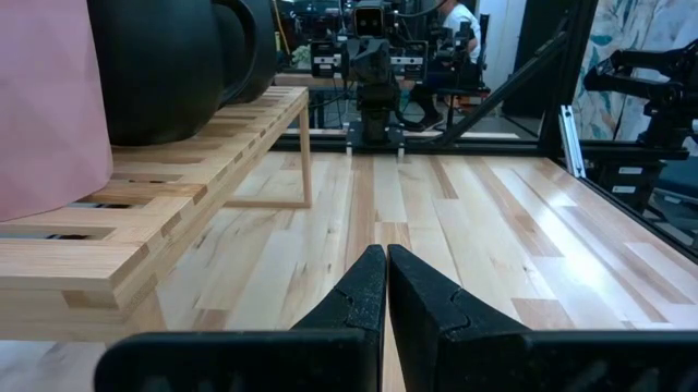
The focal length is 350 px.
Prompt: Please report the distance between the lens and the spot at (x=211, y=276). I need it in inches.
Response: Approximately 15.0 in

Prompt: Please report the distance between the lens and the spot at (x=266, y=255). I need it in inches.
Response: Approximately 16.6 in

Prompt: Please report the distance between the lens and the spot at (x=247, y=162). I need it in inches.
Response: Approximately 9.0 in

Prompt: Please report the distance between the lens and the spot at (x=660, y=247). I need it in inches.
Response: Approximately 17.6 in

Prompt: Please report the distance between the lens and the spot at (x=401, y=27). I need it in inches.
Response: Approximately 23.2 in

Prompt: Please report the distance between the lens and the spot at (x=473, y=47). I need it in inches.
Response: Approximately 100.7 in

